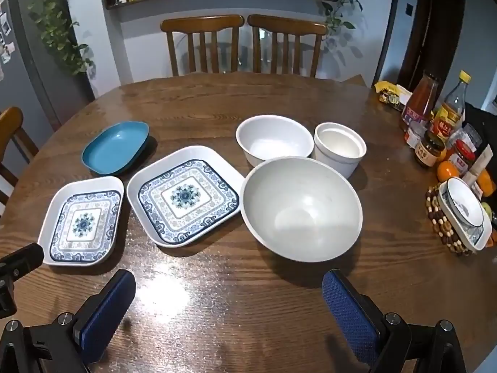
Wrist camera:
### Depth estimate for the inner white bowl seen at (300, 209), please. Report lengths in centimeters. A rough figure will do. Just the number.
27

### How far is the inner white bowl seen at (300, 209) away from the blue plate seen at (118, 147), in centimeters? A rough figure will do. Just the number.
33

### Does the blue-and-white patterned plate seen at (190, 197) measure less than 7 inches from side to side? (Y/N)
Y

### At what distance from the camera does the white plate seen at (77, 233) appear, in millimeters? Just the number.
263

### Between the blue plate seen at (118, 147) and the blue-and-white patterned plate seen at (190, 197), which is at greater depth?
blue plate

